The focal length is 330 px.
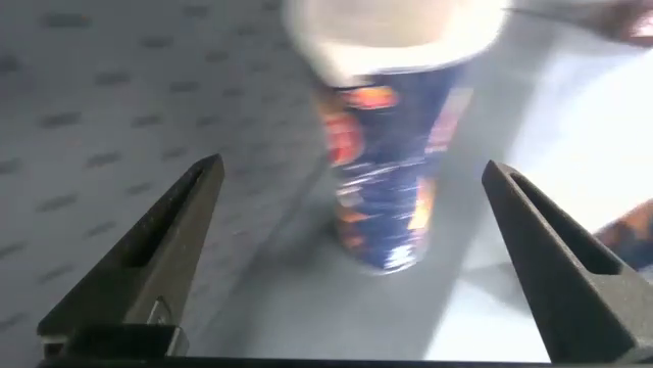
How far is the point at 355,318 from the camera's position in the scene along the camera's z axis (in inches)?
9.39

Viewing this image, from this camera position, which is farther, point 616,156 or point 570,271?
point 616,156

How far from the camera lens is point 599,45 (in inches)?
15.00

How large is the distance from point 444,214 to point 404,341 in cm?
10.8

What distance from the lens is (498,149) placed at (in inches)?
12.28

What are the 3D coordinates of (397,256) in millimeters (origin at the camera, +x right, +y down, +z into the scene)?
(49, 47, 231)

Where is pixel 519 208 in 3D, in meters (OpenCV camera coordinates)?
(0.059, 0.006, 0.102)

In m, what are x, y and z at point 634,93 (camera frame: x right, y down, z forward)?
(0.311, -0.096, 0.334)

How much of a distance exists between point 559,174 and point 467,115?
0.327 feet

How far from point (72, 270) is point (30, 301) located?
0.016 meters

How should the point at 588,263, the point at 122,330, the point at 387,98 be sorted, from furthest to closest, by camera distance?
the point at 387,98
the point at 588,263
the point at 122,330

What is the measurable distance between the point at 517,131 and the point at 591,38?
187 mm

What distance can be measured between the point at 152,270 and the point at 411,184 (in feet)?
0.404

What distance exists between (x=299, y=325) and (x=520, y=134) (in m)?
0.268

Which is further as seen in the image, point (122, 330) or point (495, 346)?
point (495, 346)

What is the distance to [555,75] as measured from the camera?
1.182 ft

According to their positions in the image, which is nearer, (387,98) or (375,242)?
(387,98)

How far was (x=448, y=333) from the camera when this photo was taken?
227 mm

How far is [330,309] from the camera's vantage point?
244 mm

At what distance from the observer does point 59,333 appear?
62mm

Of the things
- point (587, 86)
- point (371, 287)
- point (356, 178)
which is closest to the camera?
point (356, 178)

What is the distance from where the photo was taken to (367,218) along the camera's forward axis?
194mm

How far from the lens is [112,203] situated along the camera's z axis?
5.62 inches
